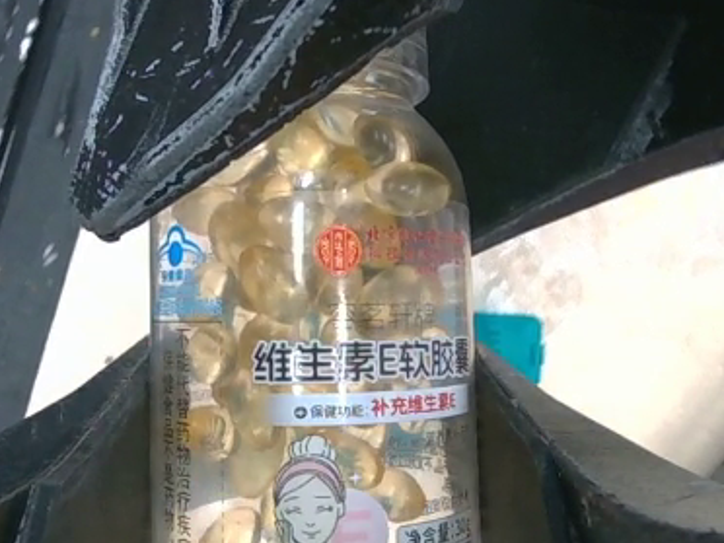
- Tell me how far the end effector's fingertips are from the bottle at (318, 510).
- Approximately 2.2 in.
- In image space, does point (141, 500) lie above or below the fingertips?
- Below.
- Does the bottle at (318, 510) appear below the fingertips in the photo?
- Yes.
